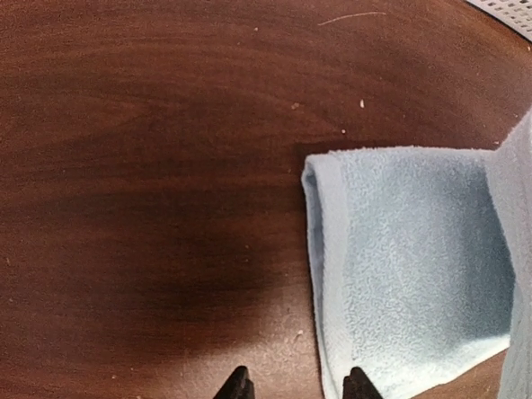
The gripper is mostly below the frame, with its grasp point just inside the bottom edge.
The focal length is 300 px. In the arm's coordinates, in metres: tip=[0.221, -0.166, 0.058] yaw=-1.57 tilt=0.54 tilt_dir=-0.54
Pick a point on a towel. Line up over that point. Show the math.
Towel: at (440, 247)
Spot straight below the gripper: (267, 335)
Gap right in the image ≈ 0.093 m
Gap up in the image ≈ 0.043 m
Image right, in the arm's axes = (cos(yaw), sin(yaw)) = (cos(-1.57), sin(-1.57)) = (0.001, -1.000)
Image up, in the arm's axes = (-sin(yaw), cos(yaw)) = (1.000, 0.001)
Move = gap right · image right + gap up · image up = 0.093 · (0.001, -1.000) + 0.043 · (1.000, 0.001) = (0.043, -0.093) m
New position = tip + move = (0.221, -0.166) + (0.043, -0.093) = (0.264, -0.259) m
Length of the move = √(0.043² + (-0.093)²) = 0.102 m
Lined up already (within 0.02 m)? 0.102 ≥ 0.02, so no
